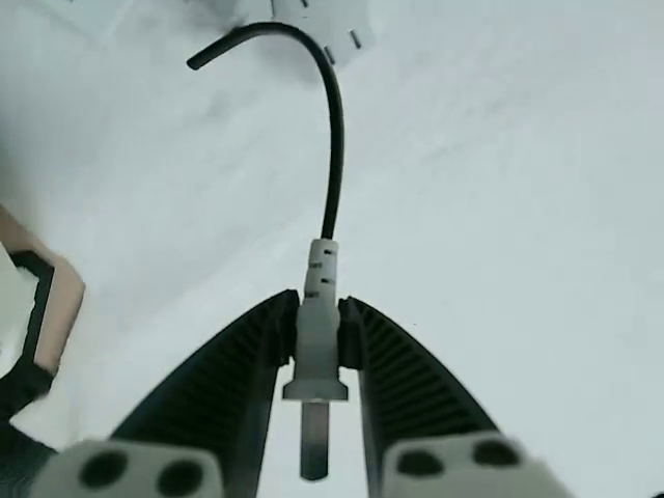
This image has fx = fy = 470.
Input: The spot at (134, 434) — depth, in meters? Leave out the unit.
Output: 0.082
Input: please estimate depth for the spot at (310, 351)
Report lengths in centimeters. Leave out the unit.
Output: 12.0
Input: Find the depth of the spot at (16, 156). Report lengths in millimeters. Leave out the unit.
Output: 198
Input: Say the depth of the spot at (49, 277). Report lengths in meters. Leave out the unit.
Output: 0.220
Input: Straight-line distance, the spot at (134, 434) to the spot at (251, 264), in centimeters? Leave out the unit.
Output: 15.9
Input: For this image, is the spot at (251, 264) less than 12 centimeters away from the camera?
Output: no
